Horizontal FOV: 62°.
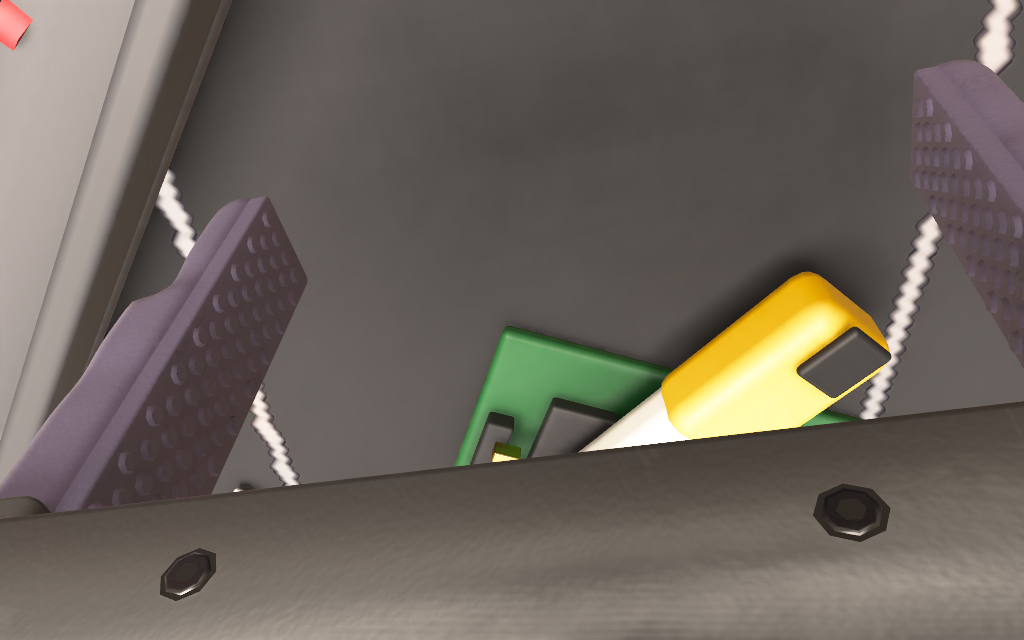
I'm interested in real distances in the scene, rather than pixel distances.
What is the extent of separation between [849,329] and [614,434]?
0.227 ft

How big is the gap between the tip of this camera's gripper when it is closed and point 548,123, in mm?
55

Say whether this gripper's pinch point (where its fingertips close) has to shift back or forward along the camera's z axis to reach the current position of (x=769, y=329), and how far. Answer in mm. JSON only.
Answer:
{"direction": "forward", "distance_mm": 56}

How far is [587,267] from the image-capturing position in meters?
0.225

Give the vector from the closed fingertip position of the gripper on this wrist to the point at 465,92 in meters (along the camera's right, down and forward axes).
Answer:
(-0.022, -0.029, 0.046)

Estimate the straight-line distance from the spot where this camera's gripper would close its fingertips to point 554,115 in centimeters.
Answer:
5.4

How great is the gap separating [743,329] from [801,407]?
2.6 centimetres

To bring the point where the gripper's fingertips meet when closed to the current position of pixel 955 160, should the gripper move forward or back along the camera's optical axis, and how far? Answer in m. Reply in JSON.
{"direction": "back", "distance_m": 0.033}

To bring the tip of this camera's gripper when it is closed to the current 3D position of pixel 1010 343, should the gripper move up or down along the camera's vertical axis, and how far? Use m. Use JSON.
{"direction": "down", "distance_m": 0.027}

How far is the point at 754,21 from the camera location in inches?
7.16

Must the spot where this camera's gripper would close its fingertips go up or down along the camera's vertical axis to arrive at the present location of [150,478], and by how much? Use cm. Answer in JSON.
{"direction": "down", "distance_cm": 4.4}

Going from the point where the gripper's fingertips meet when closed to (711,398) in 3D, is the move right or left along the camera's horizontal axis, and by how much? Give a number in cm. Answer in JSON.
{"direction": "right", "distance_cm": 3.9}

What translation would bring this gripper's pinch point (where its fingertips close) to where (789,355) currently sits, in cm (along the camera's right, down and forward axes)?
(5.5, 3.2, 5.3)

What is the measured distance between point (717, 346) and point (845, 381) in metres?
0.032

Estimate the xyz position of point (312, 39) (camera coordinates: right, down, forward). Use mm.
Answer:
(-45, -63, 192)

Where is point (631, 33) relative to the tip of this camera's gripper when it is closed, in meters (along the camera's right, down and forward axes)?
(0.015, -0.039, 0.035)

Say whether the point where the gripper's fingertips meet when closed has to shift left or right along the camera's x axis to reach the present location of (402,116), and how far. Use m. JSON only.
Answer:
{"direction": "left", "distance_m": 0.037}

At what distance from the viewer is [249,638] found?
0.062 metres

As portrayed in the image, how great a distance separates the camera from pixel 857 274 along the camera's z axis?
0.722ft

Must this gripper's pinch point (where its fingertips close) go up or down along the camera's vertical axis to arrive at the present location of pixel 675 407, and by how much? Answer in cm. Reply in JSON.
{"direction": "down", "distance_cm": 4.6}
